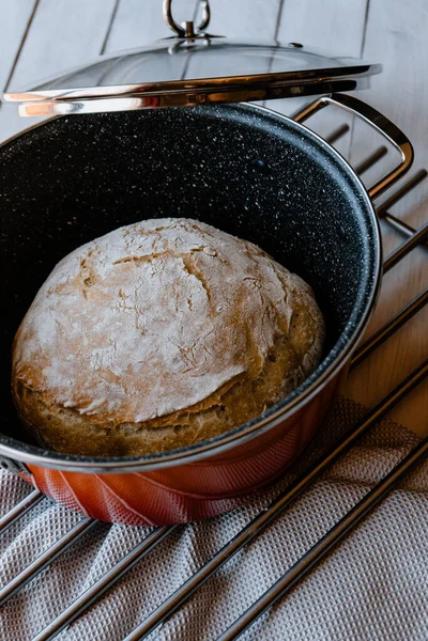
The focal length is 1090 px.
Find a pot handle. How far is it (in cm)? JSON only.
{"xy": [373, 123], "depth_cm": 73.2}
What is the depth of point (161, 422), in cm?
68.5
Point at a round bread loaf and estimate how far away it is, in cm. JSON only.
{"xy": [159, 340], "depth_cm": 69.9}
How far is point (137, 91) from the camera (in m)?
0.635
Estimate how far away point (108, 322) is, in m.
0.710
